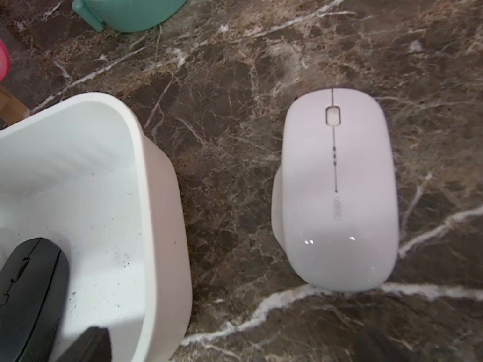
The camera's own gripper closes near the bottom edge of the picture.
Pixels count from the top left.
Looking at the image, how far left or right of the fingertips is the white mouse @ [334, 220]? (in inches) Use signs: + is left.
-2.1
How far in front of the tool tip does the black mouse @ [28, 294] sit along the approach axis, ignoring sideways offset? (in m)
0.092
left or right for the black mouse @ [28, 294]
left
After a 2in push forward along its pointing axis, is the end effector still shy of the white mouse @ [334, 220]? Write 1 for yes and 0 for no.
1
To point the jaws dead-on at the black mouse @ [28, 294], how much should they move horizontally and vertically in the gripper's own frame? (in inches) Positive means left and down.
[5.4, 3.2]
